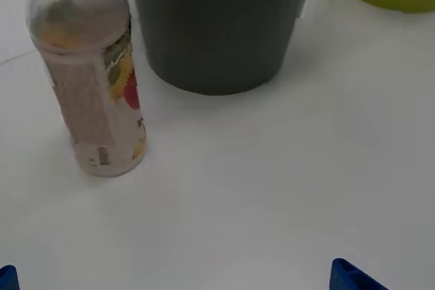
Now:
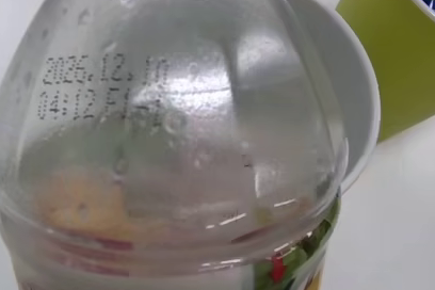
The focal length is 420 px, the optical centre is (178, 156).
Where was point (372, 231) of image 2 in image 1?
out of view
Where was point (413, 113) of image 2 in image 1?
out of view
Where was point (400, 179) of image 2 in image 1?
out of view
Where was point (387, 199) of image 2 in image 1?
out of view
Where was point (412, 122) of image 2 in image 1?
out of view
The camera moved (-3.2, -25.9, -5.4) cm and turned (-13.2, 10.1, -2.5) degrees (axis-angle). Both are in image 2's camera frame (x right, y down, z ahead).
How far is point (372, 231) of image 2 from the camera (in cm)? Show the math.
Same point in image 1: out of view, so can't triangulate
Depth ~ 49.9 cm
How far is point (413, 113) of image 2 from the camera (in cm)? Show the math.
Same point in image 1: out of view, so can't triangulate
Depth ~ 45.4 cm
